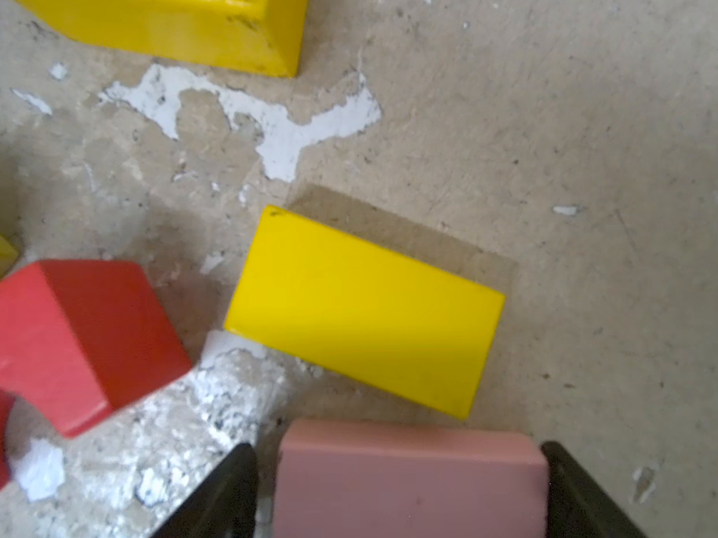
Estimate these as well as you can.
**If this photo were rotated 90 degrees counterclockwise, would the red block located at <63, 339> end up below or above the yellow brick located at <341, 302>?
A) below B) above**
A

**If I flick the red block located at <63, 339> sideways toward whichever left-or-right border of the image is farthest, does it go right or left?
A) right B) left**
A

